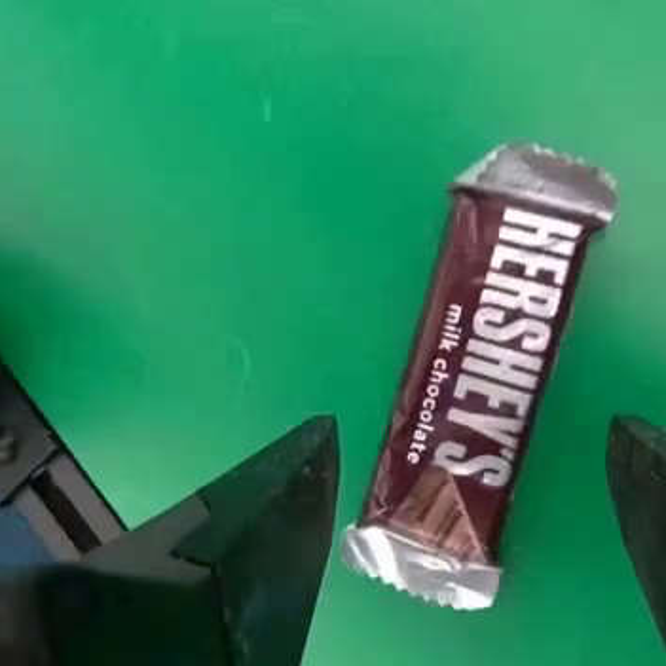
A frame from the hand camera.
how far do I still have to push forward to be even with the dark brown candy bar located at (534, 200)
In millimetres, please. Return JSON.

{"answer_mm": 18}

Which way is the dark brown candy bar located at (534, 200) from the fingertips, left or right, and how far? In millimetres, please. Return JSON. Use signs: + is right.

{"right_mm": 10}

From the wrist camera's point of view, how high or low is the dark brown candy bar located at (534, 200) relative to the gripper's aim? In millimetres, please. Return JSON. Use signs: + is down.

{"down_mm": -40}

